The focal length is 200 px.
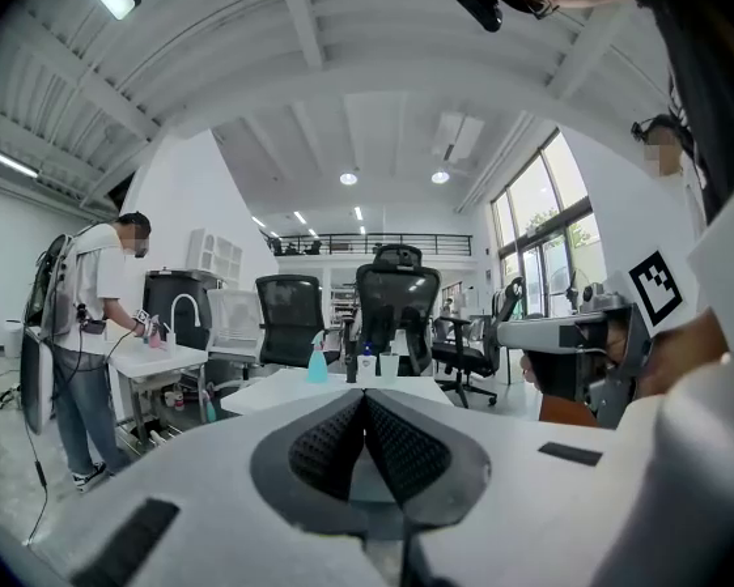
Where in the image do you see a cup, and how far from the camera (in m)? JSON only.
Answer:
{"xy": [387, 366], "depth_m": 0.760}

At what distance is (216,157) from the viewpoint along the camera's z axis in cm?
240.3

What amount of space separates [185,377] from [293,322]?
2.617ft

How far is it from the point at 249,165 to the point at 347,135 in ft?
10.17

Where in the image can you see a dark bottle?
(349, 357)

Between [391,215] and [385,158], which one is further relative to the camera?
[391,215]

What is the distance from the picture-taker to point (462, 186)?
6019mm

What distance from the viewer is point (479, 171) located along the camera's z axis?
193.97 inches

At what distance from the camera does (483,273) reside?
19.139 ft

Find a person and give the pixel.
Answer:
[89,339]

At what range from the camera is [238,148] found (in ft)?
13.75

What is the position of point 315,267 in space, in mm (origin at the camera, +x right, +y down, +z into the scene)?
(-1678, -865, 6325)

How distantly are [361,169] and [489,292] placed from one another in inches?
220.95

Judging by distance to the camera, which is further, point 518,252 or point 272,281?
point 518,252

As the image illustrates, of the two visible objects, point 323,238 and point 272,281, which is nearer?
point 272,281

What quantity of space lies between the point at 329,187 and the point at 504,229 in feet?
18.77

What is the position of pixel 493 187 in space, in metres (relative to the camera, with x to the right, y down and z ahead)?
(3.911, -3.248, 5.044)

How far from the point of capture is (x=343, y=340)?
1.50m

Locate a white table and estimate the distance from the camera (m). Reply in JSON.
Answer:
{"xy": [270, 390], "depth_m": 0.614}

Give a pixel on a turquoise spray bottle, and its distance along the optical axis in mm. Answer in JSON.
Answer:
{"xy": [318, 366], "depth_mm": 766}

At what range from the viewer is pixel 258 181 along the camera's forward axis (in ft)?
17.92

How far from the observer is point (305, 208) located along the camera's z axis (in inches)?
245.00
